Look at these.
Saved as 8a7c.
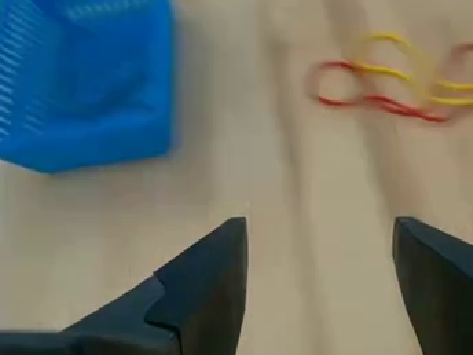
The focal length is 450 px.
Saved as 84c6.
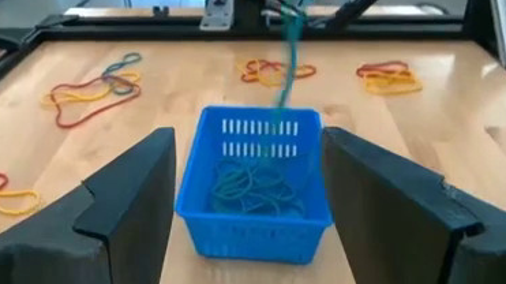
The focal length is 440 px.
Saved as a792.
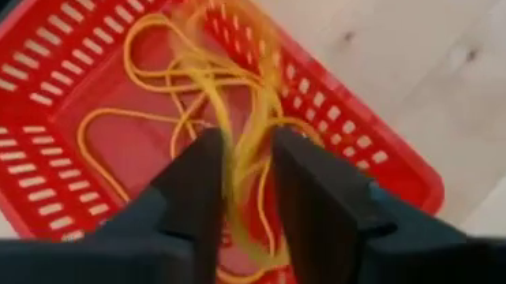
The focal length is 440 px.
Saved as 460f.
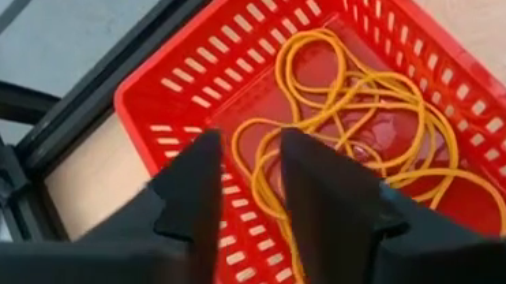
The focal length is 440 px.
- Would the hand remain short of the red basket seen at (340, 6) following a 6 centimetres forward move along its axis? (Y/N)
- Y.
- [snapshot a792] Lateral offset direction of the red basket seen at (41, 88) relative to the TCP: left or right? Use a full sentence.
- Relative to my fingers, the red basket seen at (41, 88) is on my left.
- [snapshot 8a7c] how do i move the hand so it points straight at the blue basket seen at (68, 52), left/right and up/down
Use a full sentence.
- To center the blue basket seen at (68, 52) on the tool axis, the gripper moves 16.5 centimetres left and 2.3 centimetres up.
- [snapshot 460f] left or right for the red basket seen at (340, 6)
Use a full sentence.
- Relative to my fingers, the red basket seen at (340, 6) is on my right.
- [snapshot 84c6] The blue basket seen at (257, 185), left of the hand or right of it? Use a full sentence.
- In the photo, the blue basket seen at (257, 185) is found to the right of the gripper.
